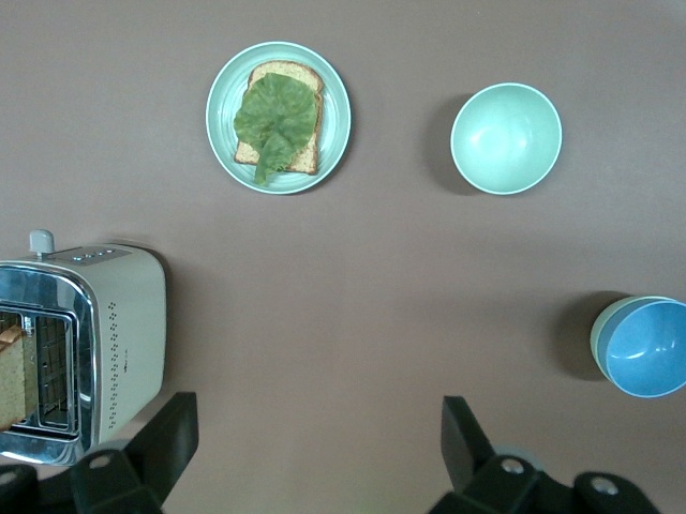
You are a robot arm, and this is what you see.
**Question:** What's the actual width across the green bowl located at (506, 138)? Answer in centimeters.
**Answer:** 13.2

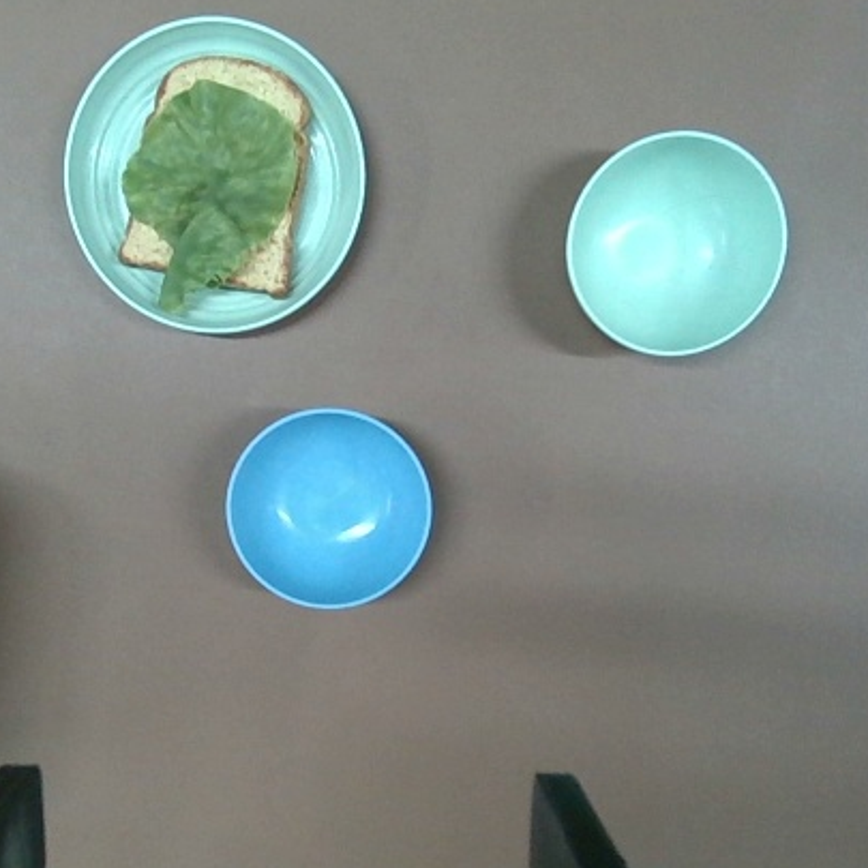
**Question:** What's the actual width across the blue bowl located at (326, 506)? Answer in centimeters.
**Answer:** 13.8

